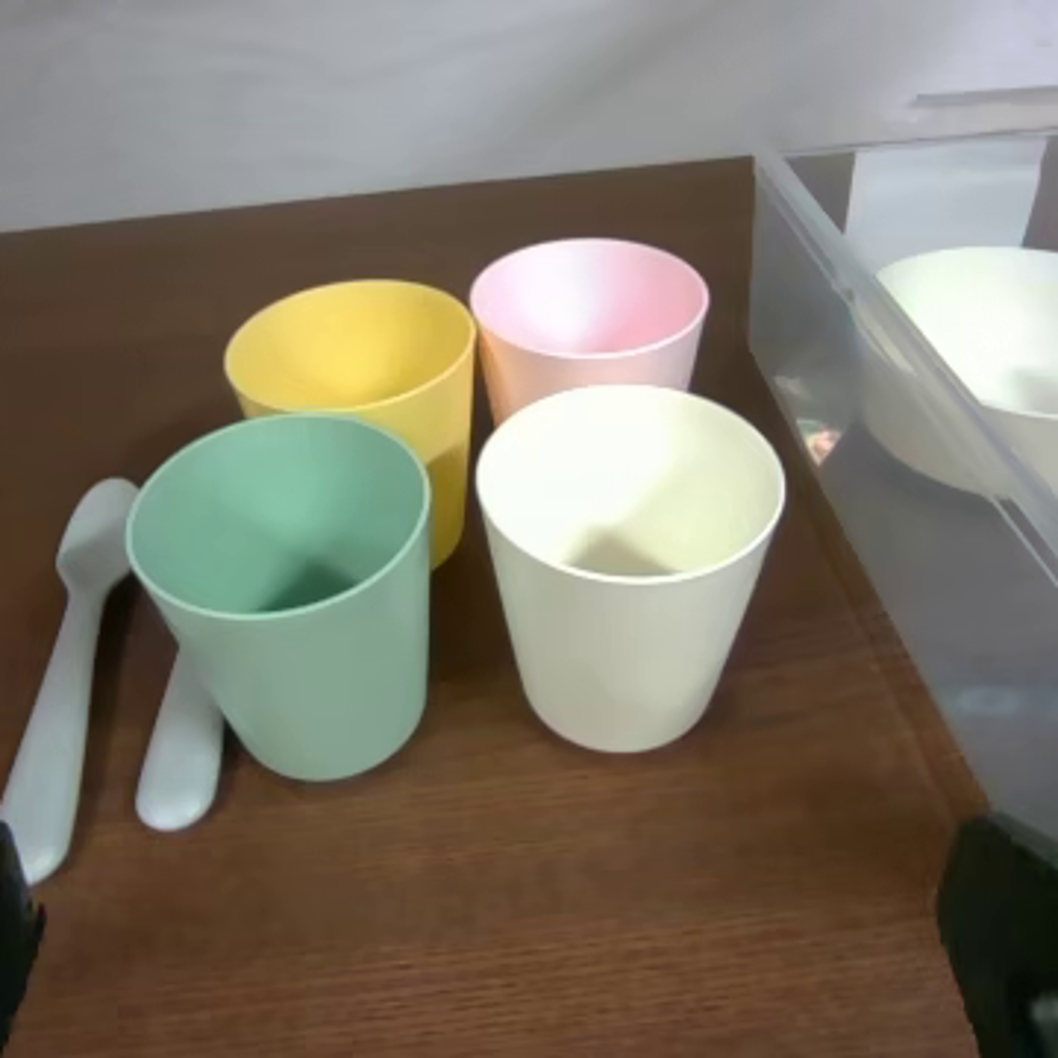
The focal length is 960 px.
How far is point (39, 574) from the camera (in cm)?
34.8
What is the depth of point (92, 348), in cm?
46.9
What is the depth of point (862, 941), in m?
0.232
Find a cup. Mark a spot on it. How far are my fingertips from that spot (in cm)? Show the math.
Where the fingertips would meet: pixel (487, 869), depth ~ 9.5 cm
Cup: pixel (627, 480), depth ~ 27.8 cm
Ahead = object depth - fingertip depth = 27.8 - 9.5 = 18.3 cm
Right of the fingertips ~ 3.9 cm
Down from the fingertips ~ -4.9 cm
Distance = sqrt(ahead**2 + right**2 + down**2) = sqrt(18.3**2 + 3.9**2 + (-4.9)**2) = 19.3 cm
